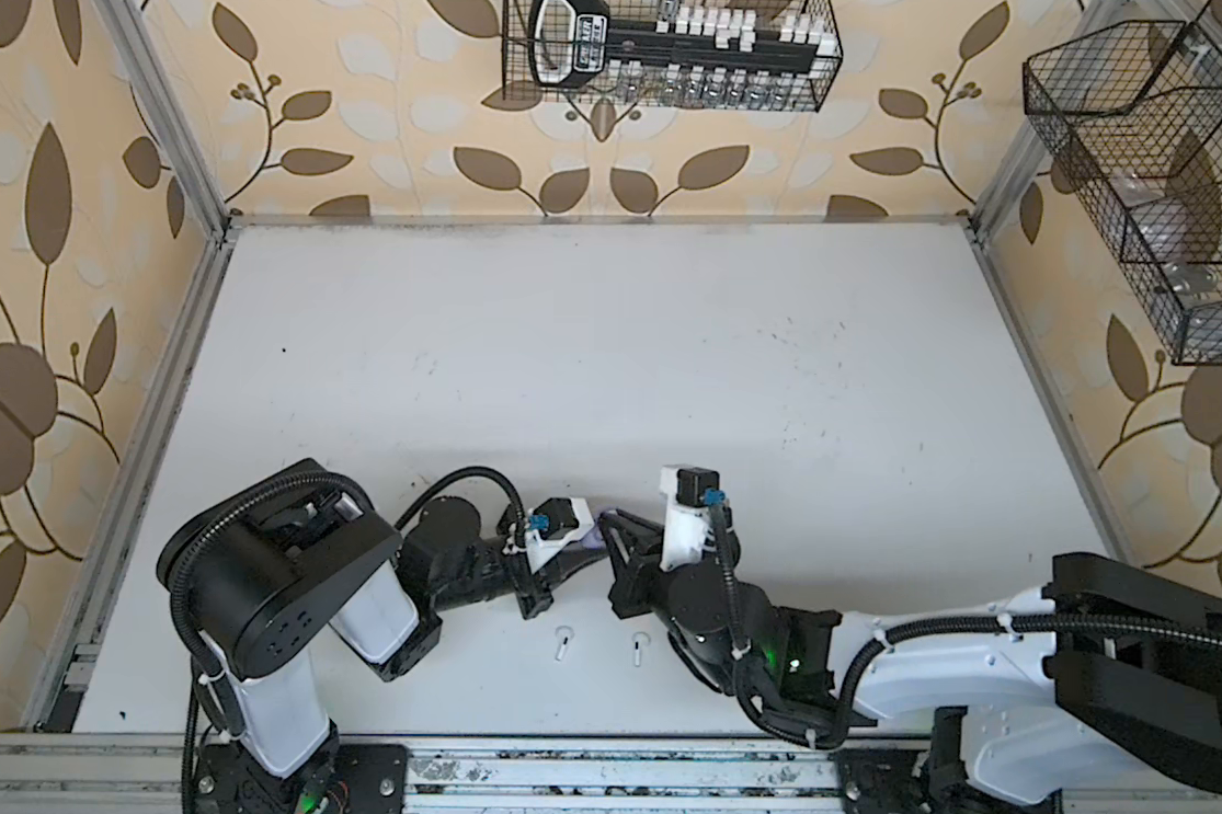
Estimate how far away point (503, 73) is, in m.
0.857
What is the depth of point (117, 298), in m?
1.006
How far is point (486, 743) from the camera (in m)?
0.782
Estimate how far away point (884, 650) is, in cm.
56.7
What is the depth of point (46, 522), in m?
0.871
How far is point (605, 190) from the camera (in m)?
1.227
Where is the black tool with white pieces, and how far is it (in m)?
(575, 36), 0.847 m
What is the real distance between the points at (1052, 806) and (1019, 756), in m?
0.255
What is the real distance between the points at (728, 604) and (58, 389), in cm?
74.9
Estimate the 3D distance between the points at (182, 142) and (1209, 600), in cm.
119.0
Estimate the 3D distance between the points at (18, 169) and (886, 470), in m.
1.017
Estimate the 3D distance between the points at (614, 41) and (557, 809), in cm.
75.7
